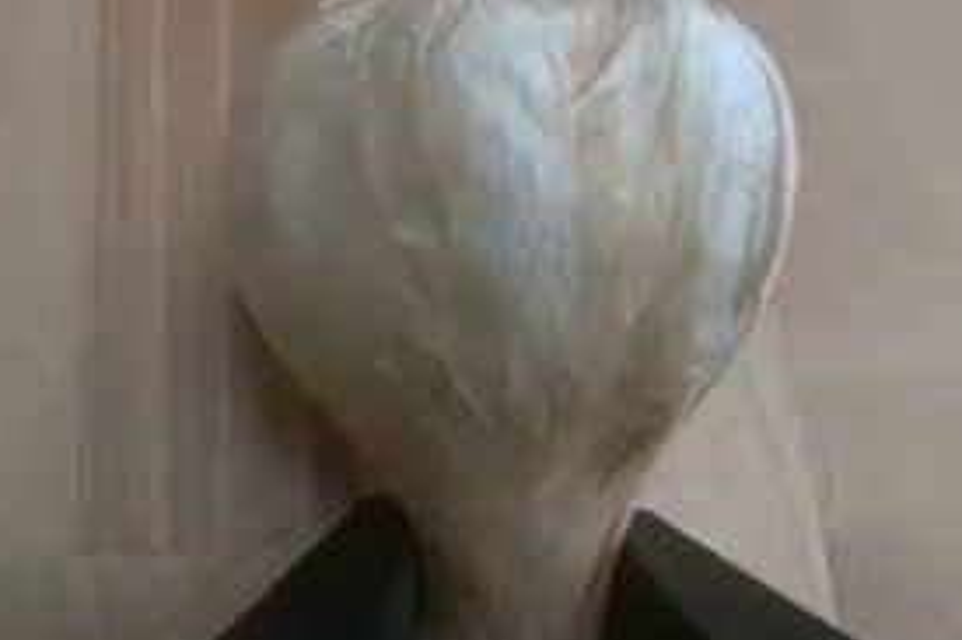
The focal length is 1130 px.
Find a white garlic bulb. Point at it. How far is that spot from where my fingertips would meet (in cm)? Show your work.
Where the fingertips would meet: pixel (518, 545), depth ≈ 10.9 cm
White garlic bulb: pixel (515, 159), depth ≈ 8.9 cm
Forward = object depth - fingertip depth = 8.9 - 10.9 = -2.0 cm
Right of the fingertips ≈ -0.2 cm
Down from the fingertips ≈ -3.4 cm
Straight-line distance = √(forward² + right² + down²) = √((-2.0)² + (-0.2)² + (-3.4)²) = 3.9 cm
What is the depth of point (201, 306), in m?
0.110
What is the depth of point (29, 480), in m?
0.104
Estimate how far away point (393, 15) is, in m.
0.093
